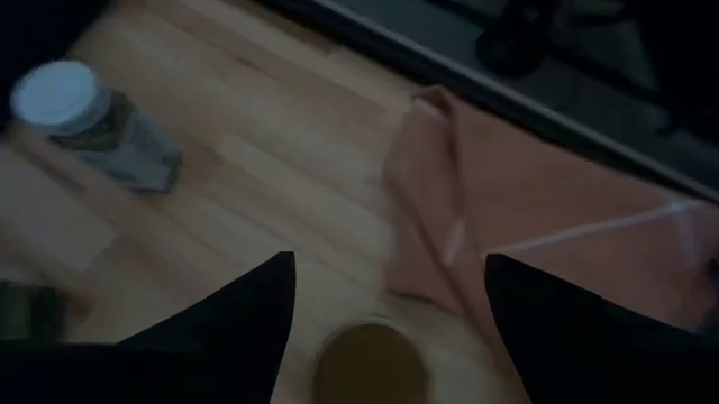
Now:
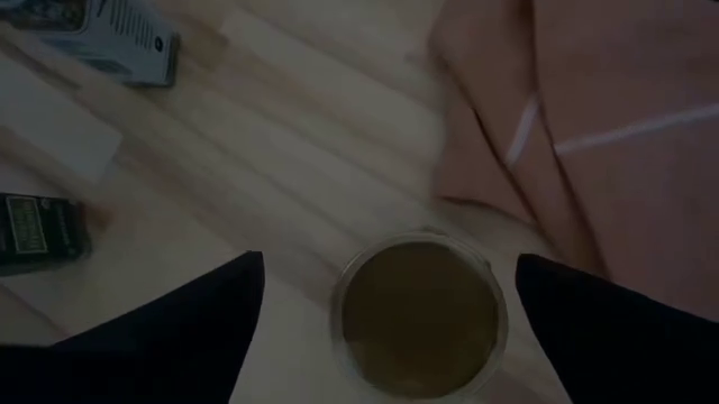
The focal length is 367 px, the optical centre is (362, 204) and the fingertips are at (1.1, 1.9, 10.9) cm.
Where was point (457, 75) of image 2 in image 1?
[404, 195]
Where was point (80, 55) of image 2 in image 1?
[104, 168]
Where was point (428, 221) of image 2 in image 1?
[380, 310]
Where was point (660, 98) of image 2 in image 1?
[557, 219]
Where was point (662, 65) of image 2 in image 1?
[556, 196]
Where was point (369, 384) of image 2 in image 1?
out of view
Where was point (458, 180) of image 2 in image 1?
[405, 277]
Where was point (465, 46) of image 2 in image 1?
[409, 173]
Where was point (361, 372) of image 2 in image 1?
out of view
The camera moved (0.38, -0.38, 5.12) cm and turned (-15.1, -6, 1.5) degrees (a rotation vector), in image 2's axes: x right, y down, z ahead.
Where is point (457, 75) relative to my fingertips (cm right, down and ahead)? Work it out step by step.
In image 1: (404, 195)
Lens distortion: small, but the shift is too small to rely on once the turn is undone
Estimated depth ≈ 21.7 cm
Right of the camera = (x - centre x) * depth / focal length = (457 - 362) * 21.7 / 367 = 5.6 cm
Down from the camera = (y - centre y) * depth / focal length = (75 - 204) * 21.7 / 367 = -7.6 cm
From the fingertips = (right, down, depth) - fingertips = (5.6, -7.6, 21.7) - (1.1, 1.9, 10.9) = (4.5, -9.5, 10.8) cm
Between the fingers? no
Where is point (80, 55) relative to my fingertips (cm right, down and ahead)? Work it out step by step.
In image 1: (104, 168)
Lens distortion: small
Without the rotation = (104, 168) rotated by (15.1, 6, -1.5) degrees = (143, 78)
Parallax in x = 143 - 80 = 63 px
Pixels from centre = 143 - 362 = -219 px
Depth = (focal length * move right - pixels from centre * move ahead) / parallax = (367 * 0.38 - (-219) * 5.12) / 63 = (139.46 - (-1121.28)) / 63 = 1260.74 / 63 = 20.0 cm
Right of the camera ≈ -15.7 cm
Down from the camera ≈ -8.3 cm
From the fingertips = (right, down, depth) - fingertips = (-15.7, -8.3, 20.0) - (1.1, 1.9, 10.9) = (-16.8, -10.2, 9.1) cm
Between the fingers? no
